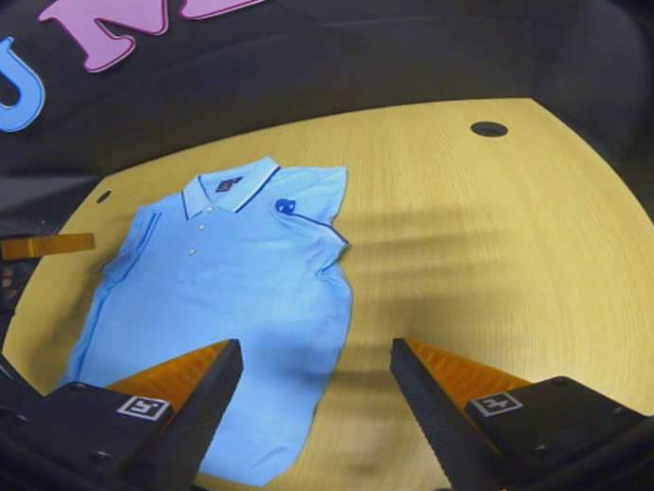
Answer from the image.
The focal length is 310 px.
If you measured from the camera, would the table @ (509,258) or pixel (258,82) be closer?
That would be the table @ (509,258).
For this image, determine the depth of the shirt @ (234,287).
Around 322 millimetres.
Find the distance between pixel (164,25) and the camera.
It's about 317 millimetres away.
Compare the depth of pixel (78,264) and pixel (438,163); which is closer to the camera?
It looks like pixel (438,163) is nearer.
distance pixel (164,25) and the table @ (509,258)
Looks like 621 millimetres.
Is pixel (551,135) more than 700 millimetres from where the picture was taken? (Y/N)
N
